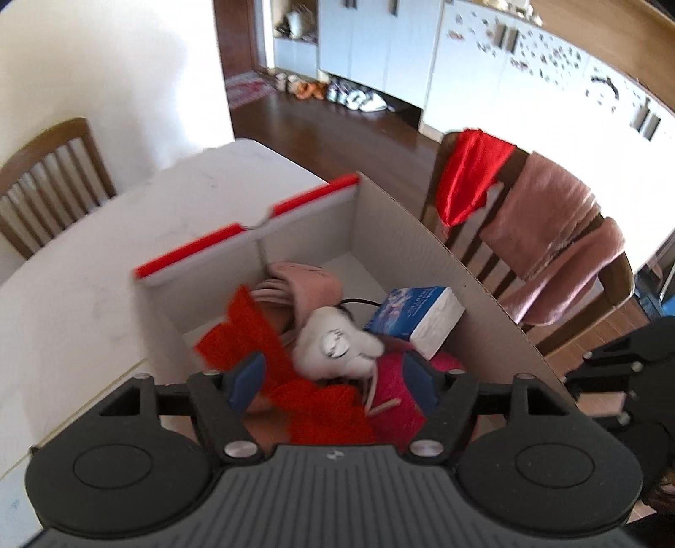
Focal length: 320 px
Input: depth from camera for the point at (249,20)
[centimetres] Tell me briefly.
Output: It's about 208 cm away.
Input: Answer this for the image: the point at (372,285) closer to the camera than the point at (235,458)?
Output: No.
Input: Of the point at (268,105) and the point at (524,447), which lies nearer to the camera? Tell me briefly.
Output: The nearer one is the point at (524,447).
